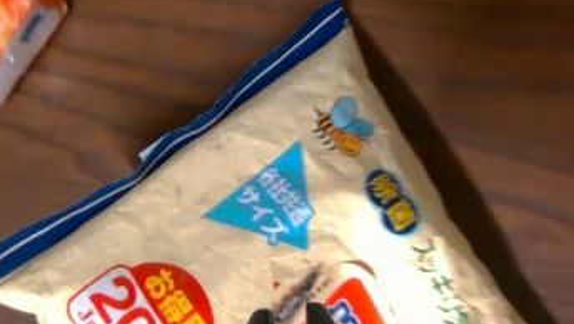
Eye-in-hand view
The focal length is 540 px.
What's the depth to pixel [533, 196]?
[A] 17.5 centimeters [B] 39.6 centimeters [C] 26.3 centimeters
A

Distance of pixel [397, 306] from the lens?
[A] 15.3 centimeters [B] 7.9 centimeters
A

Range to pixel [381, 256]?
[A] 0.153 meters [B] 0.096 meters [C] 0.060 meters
A

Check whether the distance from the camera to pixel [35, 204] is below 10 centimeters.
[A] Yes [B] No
B

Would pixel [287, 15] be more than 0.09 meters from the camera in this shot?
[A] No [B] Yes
B

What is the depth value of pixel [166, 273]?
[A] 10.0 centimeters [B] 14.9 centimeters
B

